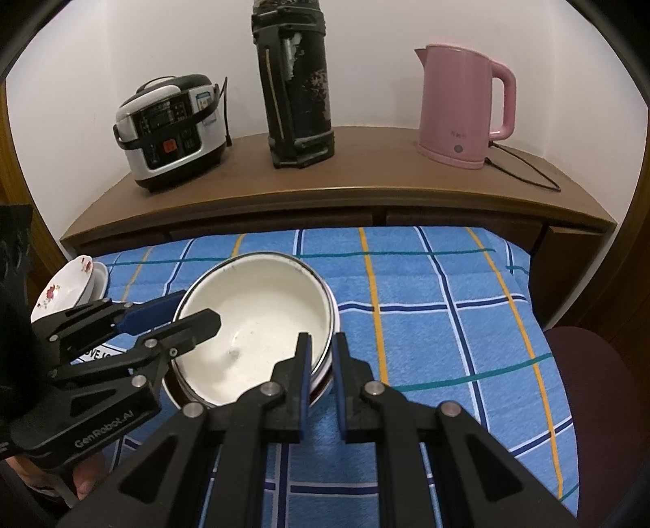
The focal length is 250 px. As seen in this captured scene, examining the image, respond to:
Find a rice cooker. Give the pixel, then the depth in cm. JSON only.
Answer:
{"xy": [171, 130], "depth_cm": 30.6}

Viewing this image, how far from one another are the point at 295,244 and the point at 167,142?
0.965ft

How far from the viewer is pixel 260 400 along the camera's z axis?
0.072 meters

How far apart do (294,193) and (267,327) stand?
7.77 inches

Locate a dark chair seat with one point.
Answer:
(589, 374)

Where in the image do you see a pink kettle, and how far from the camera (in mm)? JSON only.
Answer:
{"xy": [463, 106], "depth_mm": 289}

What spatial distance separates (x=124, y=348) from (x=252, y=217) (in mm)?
245

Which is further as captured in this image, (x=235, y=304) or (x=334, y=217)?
(x=334, y=217)

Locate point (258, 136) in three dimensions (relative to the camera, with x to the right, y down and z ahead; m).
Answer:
(-0.156, -0.370, 0.567)

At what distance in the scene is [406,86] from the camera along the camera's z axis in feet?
1.582

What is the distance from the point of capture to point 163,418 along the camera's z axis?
6.27 inches

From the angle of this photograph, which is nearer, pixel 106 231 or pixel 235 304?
pixel 235 304

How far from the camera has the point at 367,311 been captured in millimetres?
225

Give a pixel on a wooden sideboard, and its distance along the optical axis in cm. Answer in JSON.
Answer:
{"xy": [366, 195], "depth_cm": 31.2}

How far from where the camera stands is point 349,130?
542 mm

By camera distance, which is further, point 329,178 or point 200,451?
point 329,178

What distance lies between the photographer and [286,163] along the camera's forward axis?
1.195 feet

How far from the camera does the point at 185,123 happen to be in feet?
1.027

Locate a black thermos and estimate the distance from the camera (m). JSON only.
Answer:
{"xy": [297, 89], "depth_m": 0.281}

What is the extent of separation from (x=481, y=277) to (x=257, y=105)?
650mm

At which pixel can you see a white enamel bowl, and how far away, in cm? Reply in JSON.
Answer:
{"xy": [264, 309], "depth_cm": 18.4}

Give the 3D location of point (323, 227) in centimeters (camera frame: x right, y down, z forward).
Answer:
(0.7, -7.0, 34.4)

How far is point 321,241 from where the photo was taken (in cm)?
30.2
